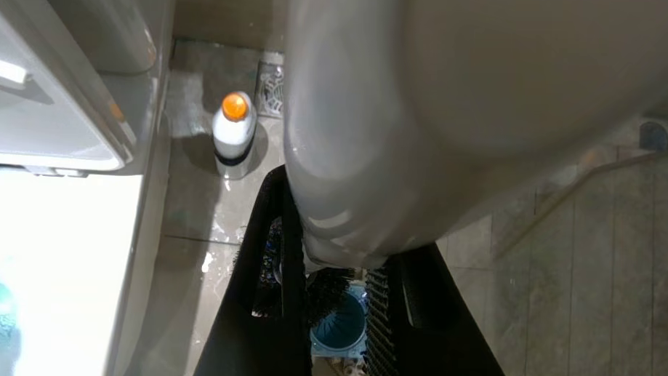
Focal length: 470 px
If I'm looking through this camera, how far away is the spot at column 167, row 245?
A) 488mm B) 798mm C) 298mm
B
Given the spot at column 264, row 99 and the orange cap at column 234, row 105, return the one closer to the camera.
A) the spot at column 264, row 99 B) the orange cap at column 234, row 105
B
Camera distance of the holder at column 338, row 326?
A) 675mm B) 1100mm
A
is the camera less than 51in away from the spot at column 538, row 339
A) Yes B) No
A
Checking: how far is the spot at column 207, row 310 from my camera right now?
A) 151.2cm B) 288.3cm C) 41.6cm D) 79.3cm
D
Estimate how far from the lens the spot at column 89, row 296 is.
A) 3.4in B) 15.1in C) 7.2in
B
